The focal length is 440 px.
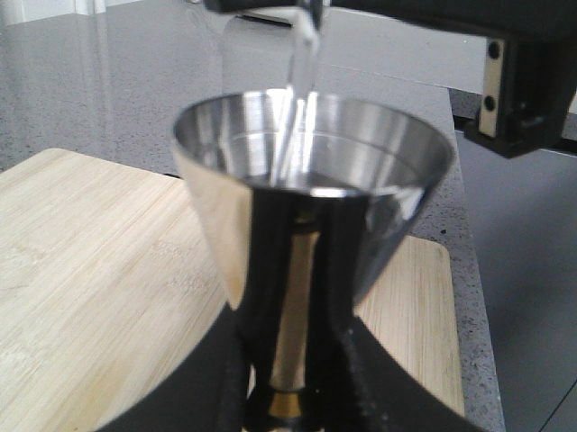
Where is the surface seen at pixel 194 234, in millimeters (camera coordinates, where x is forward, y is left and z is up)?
(253, 54, -21)

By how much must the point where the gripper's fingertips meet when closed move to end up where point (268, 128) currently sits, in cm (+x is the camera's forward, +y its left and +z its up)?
(0.2, 0.5, 5.2)

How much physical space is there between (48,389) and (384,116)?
153mm

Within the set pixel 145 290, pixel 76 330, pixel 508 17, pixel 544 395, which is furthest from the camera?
pixel 544 395

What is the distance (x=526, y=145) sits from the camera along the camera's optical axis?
0.404 ft

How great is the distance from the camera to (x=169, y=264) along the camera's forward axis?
22.9 cm

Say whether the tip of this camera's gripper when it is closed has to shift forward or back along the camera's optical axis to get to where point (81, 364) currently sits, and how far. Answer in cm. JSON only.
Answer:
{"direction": "forward", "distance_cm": 5.8}

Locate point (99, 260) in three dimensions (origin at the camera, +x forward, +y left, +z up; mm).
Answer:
(224, 95, -31)

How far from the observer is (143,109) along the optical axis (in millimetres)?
448

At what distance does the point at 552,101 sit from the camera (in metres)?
0.118

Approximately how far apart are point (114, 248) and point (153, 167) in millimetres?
128

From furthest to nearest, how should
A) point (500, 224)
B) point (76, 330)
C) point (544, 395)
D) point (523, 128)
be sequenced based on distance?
point (544, 395)
point (500, 224)
point (76, 330)
point (523, 128)

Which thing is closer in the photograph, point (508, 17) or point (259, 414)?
point (259, 414)

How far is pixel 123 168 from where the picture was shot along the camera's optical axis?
1.002 ft

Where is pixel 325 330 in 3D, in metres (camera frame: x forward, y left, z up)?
(0.079, -0.007, -0.024)

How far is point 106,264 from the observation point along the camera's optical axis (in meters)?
0.223

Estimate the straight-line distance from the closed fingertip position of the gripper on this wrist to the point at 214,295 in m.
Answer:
0.104

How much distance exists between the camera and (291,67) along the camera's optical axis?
0.351ft

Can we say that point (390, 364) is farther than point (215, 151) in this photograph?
No

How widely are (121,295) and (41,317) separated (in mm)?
32

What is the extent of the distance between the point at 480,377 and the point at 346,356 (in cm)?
16.6

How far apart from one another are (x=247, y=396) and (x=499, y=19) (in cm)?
8.5

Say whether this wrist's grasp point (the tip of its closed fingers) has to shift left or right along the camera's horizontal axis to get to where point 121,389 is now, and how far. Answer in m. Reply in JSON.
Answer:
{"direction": "left", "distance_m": 0.062}

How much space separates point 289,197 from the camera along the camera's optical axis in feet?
0.205

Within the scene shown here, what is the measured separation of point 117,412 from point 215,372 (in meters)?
0.115

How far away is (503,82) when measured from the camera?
0.389 feet

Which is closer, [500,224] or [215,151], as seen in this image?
[215,151]
